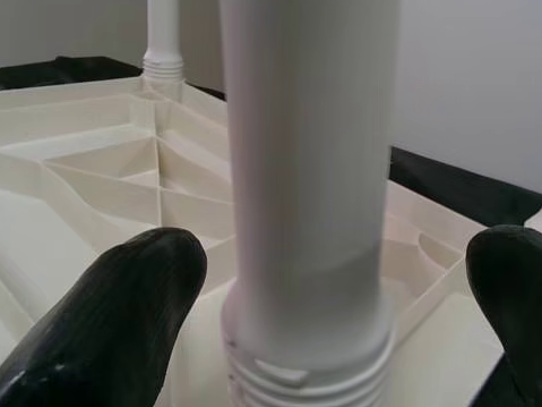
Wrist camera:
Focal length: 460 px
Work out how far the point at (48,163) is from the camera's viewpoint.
34.3 centimetres
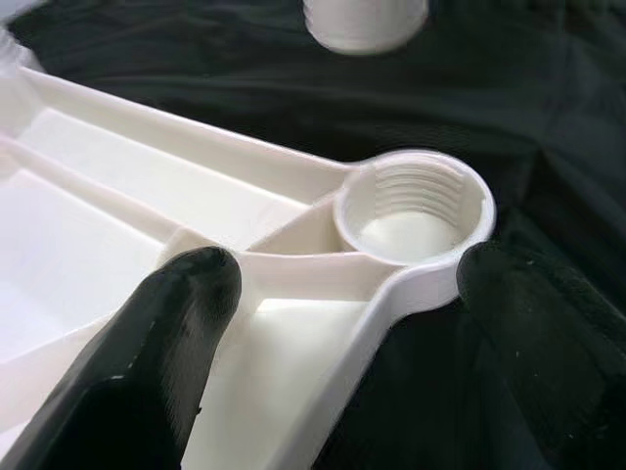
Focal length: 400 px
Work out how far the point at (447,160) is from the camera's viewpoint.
15.4 centimetres
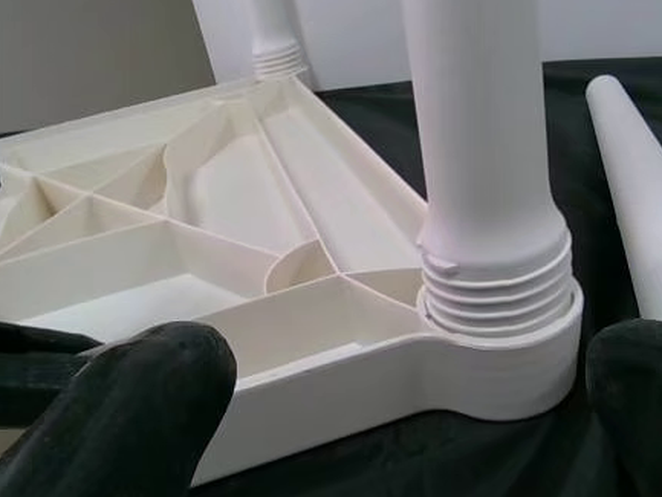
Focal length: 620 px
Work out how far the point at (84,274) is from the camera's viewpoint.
31.1 centimetres
